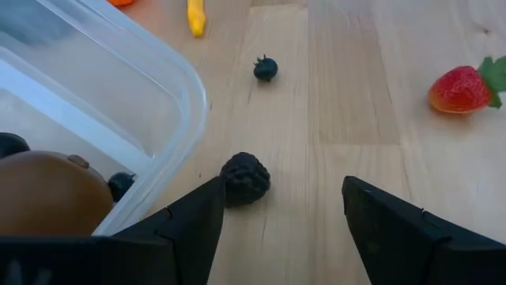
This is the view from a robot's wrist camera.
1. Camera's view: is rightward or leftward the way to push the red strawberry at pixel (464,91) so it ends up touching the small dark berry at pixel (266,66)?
leftward
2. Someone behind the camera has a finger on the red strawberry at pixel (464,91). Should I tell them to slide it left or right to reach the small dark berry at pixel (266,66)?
left
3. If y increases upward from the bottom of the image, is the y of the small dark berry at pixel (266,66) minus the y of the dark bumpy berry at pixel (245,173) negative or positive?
positive
